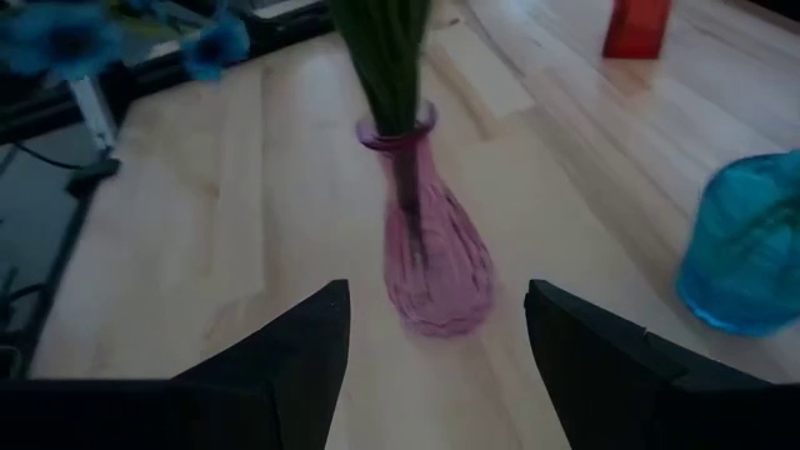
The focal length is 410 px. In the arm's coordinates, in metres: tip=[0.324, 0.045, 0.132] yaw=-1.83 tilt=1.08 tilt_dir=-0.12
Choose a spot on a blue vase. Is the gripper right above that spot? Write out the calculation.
Blue vase: pixel (738, 283)
Spot straight below the gripper: (489, 429)
Offset right in the image ~ 0.126 m
Offset up in the image ~ 0.047 m
Image right, in the arm's axes = (cos(yaw), sin(yaw)) = (cos(-1.83), sin(-1.83)) = (-0.256, -0.967)
Image up, in the arm's axes = (-sin(yaw), cos(yaw)) = (0.967, -0.256)
Move = offset right * image right + offset up * image up = 0.126 * (-0.256, -0.967) + 0.047 * (0.967, -0.256) = (0.013, -0.134) m
New position = tip + move = (0.324, 0.045) + (0.013, -0.134) = (0.337, -0.089) m
Distance to move = sqrt(0.013**2 + (-0.134)**2) = 0.135 m
Lined up (within 0.02 m)? 0.135 >= 0.02, so no
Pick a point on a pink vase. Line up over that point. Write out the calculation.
Pink vase: pixel (438, 261)
Spot straight below the gripper: (489, 429)
Offset right in the image ~ -0.013 m
Offset up in the image ~ 0.069 m
Image right, in the arm's axes = (cos(yaw), sin(yaw)) = (cos(-1.83), sin(-1.83)) = (-0.256, -0.967)
Image up, in the arm's axes = (-sin(yaw), cos(yaw)) = (0.967, -0.256)
Move = offset right * image right + offset up * image up = -0.013 * (-0.256, -0.967) + 0.069 * (0.967, -0.256) = (0.070, -0.005) m
New position = tip + move = (0.324, 0.045) + (0.070, -0.005) = (0.394, 0.040) m
Distance to move = sqrt(0.070**2 + (-0.005)**2) = 0.070 m
Already lined up (within 0.02 m)? 0.070 >= 0.02, so no
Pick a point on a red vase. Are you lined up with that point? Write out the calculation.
Red vase: pixel (643, 29)
Spot straight below the gripper: (489, 429)
Offset right in the image ~ 0.186 m
Offset up in the image ~ 0.325 m
Image right, in the arm's axes = (cos(yaw), sin(yaw)) = (cos(-1.83), sin(-1.83)) = (-0.256, -0.967)
Image up, in the arm's axes = (-sin(yaw), cos(yaw)) = (0.967, -0.256)
Move = offset right * image right + offset up * image up = 0.186 * (-0.256, -0.967) + 0.325 * (0.967, -0.256) = (0.267, -0.263) m
New position = tip + move = (0.324, 0.045) + (0.267, -0.263) = (0.591, -0.218) m
Distance to move = sqrt(0.267**2 + (-0.263)**2) = 0.375 m
Lined up (within 0.02 m)? 0.375 >= 0.02, so no
